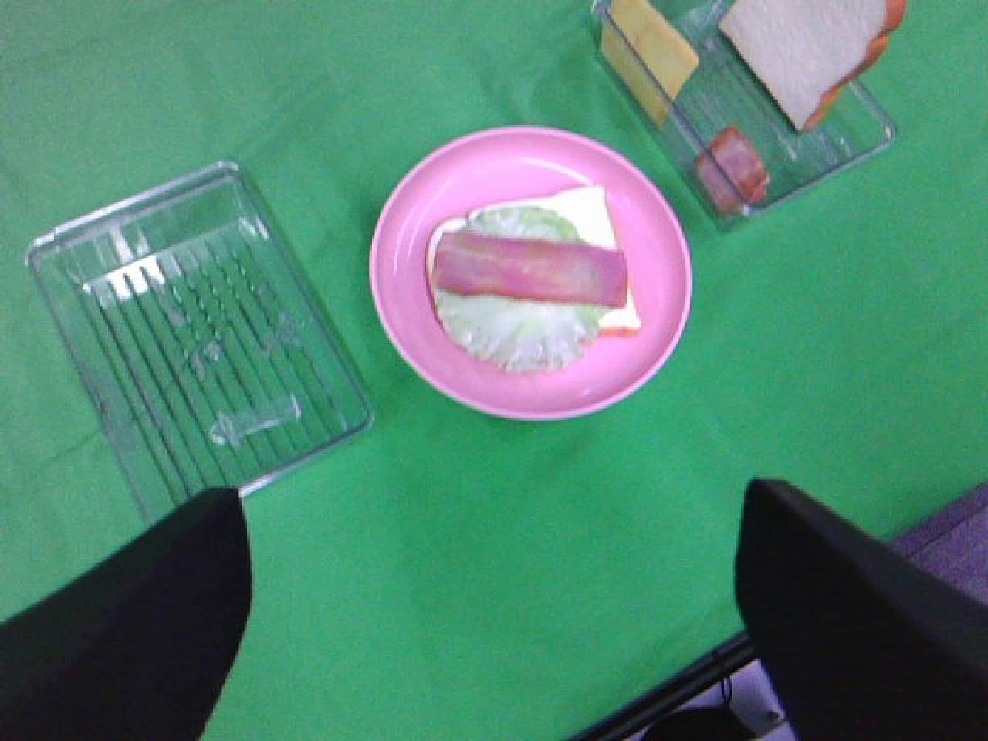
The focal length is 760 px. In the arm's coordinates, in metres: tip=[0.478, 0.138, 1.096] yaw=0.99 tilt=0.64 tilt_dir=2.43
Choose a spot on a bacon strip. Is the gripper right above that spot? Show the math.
Bacon strip: at (474, 263)
Going straight down, the gripper lands at: (419, 546)
Offset right in the image: about 0.029 m
Offset up in the image: about 0.178 m
Image right, in the arm's axes = (cos(yaw), sin(yaw)) = (cos(0.99), sin(0.99)) = (0.549, 0.836)
Image up, in the arm's axes = (-sin(yaw), cos(yaw)) = (-0.836, 0.549)
Move = offset right * image right + offset up * image up = 0.029 * (0.549, 0.836) + 0.178 * (-0.836, 0.549) = (-0.133, 0.122) m
New position = tip + move = (0.478, 0.138) + (-0.133, 0.122) = (0.345, 0.260) m
Distance to move = sqrt((-0.133)^2 + 0.122^2) = 0.180 m
Lined up (within 0.02 m)? 0.180 >= 0.02, so no
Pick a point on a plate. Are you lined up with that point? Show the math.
Plate: at (510, 162)
Going straight down, the gripper lands at: (419, 546)
Offset right in the image: about 0.056 m
Offset up in the image: about 0.261 m
Image right, in the arm's axes = (cos(yaw), sin(yaw)) = (cos(0.99), sin(0.99)) = (0.549, 0.836)
Image up, in the arm's axes = (-sin(yaw), cos(yaw)) = (-0.836, 0.549)
Move = offset right * image right + offset up * image up = 0.056 * (0.549, 0.836) + 0.261 * (-0.836, 0.549) = (-0.187, 0.190) m
New position = tip + move = (0.478, 0.138) + (-0.187, 0.190) = (0.291, 0.328) m
Distance to move = sqrt((-0.187)^2 + 0.190^2) = 0.267 m
Lined up (within 0.02 m)? 0.267 >= 0.02, so no
